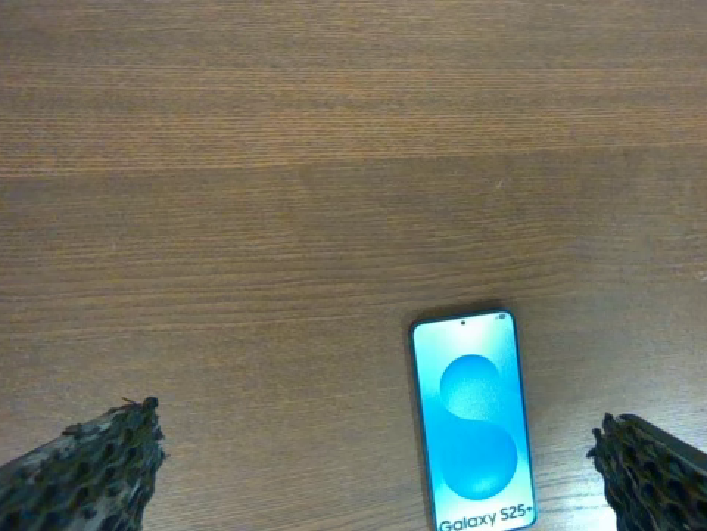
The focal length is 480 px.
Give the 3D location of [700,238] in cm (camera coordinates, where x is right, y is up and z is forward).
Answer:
(27.1, 2.1, 35.2)

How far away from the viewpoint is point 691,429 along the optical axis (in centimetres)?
35.2

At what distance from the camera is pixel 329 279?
0.33 metres

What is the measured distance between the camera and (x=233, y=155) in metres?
0.32

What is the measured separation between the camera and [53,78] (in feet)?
1.01

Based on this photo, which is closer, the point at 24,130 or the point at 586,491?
the point at 24,130

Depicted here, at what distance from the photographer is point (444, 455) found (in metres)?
0.32

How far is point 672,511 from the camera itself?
0.245 feet

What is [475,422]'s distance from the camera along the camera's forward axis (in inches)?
12.77

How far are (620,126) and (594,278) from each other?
4.58 inches

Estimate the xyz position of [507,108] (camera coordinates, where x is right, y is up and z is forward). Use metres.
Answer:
(0.111, 0.113, 0.336)

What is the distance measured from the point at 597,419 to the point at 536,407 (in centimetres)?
5.0

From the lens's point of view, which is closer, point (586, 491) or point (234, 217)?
point (234, 217)

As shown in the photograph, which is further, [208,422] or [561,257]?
[561,257]

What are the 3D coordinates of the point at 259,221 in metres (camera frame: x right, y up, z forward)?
(-0.061, 0.029, 0.320)

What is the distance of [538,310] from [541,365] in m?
0.04

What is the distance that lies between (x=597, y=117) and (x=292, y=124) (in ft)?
0.73

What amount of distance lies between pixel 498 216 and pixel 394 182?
79 millimetres

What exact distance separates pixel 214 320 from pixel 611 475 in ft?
0.87

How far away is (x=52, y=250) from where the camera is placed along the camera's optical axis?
308 millimetres

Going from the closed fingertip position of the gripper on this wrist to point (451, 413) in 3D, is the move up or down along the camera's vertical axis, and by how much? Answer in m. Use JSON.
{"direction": "down", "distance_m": 0.067}

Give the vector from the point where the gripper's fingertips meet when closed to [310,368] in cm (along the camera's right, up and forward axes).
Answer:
(-3.5, -3.5, 22.9)

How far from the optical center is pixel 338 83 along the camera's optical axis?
1.063 ft

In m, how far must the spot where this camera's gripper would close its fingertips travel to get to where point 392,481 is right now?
0.26

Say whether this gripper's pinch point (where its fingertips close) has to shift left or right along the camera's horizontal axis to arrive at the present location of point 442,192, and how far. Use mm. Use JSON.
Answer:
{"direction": "right", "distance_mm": 57}
